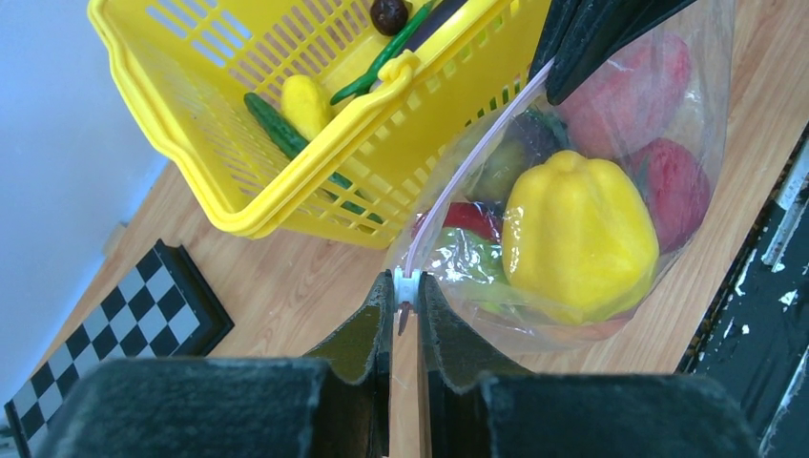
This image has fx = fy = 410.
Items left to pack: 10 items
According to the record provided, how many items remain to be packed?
There are 10 items left to pack.
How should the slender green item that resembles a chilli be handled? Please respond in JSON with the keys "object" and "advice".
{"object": "slender green item resembling a chilli", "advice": "Grasp it gently around the middle and avoid bending or crushing it."}
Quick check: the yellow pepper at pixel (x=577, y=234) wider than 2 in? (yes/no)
yes
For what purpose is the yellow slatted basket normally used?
Holding and carrying items.
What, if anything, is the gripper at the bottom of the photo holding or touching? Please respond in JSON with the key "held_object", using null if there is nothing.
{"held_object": "edge of a clear plastic bag"}
